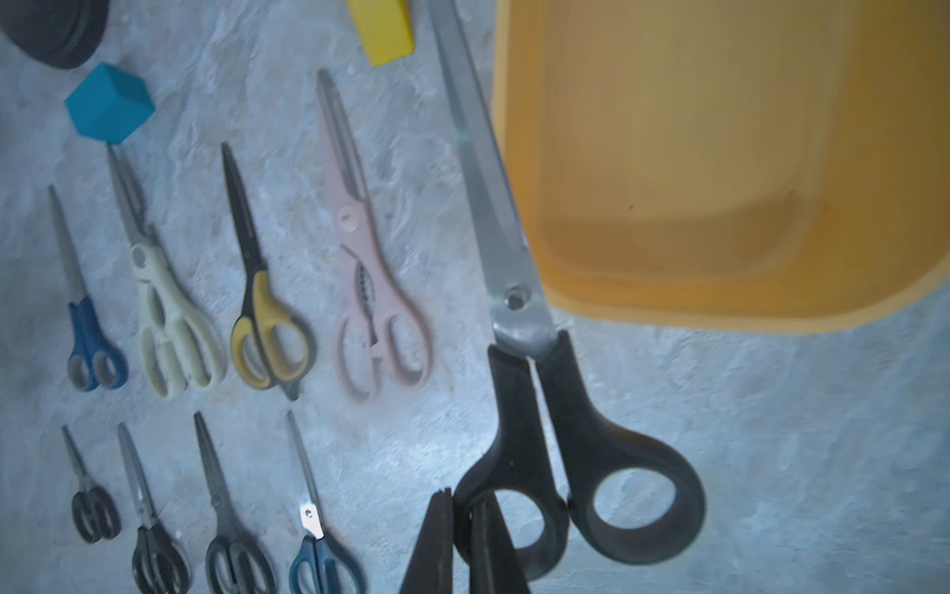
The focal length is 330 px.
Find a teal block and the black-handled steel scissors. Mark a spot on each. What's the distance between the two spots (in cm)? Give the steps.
Teal block: pixel (110, 106), depth ~ 24.6 cm
Black-handled steel scissors: pixel (601, 448), depth ~ 8.6 cm
Offset in the image plane ~ 34.4 cm
Depth offset = 24.6 - 8.6 = 16.0 cm
Distance = sqrt(offset in the image plane**2 + depth offset**2) = sqrt(34.4**2 + 16.0**2) = 37.9 cm
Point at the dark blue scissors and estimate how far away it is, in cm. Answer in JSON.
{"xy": [97, 362], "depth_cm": 31.8}
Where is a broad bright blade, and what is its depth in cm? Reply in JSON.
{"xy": [526, 335], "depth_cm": 8.5}
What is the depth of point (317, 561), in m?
0.28
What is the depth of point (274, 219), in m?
0.26
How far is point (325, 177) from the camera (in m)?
0.24
